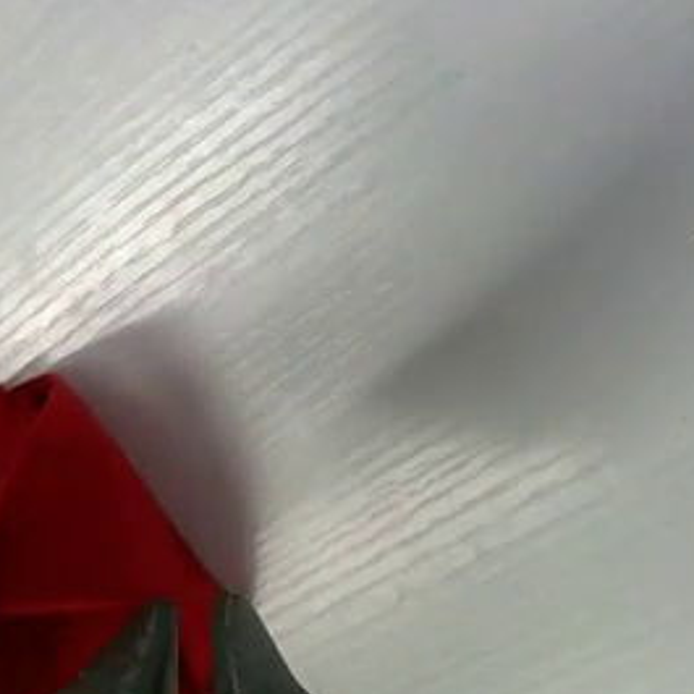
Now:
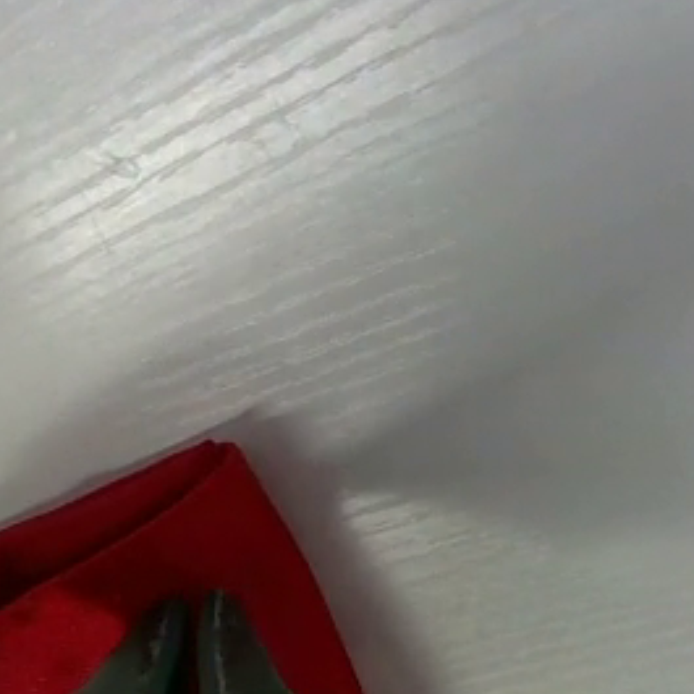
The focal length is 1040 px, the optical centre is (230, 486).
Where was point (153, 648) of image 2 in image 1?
on the gripper
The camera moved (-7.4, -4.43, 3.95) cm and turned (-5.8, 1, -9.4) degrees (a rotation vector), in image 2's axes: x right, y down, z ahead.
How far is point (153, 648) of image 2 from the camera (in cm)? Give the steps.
Match in image 1: it moves with the camera, so can't triangulate
Depth by eye ≈ 12.0 cm
